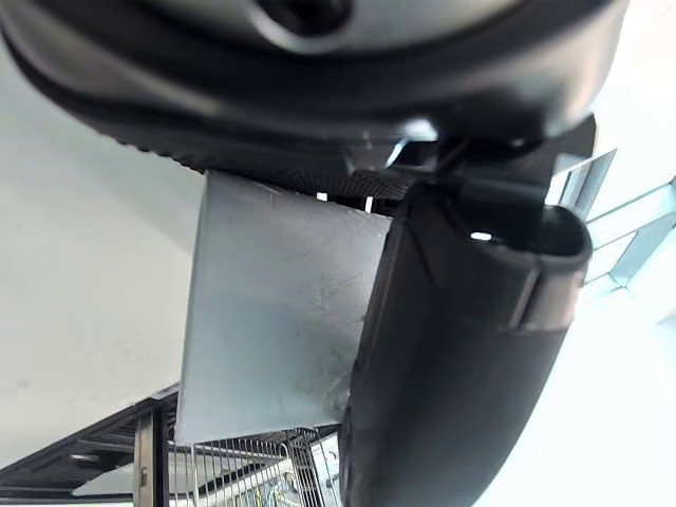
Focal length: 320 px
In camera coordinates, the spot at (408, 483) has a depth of 0.074 m.
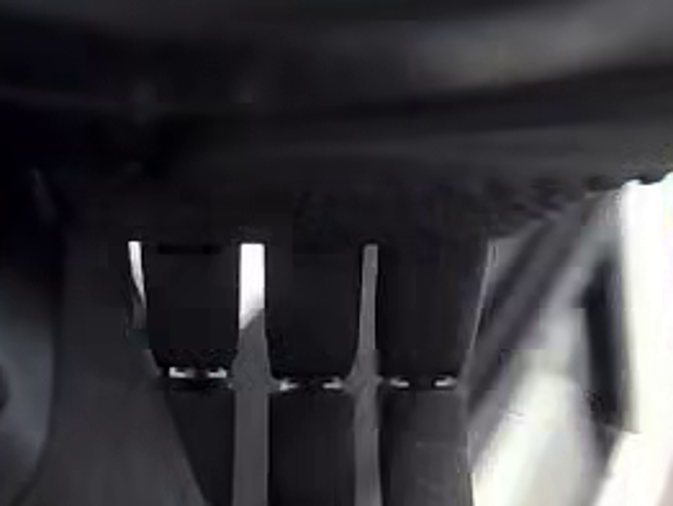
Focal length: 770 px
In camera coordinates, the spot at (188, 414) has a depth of 0.133 m.
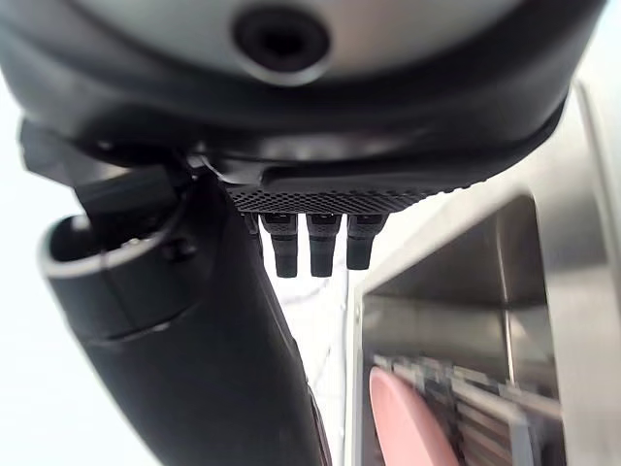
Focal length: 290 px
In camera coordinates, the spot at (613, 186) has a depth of 0.086 m.
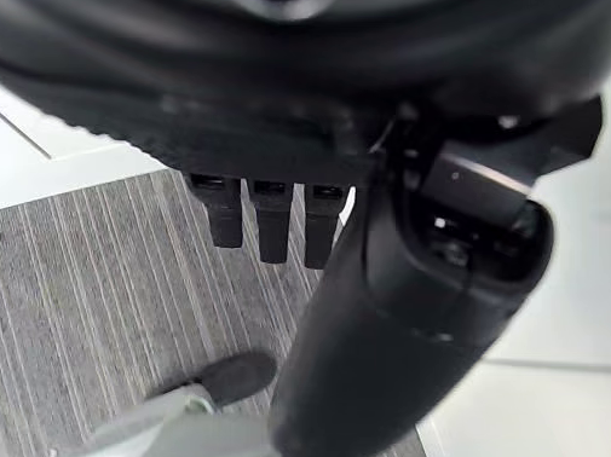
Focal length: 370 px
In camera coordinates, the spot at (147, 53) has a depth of 0.048 m.
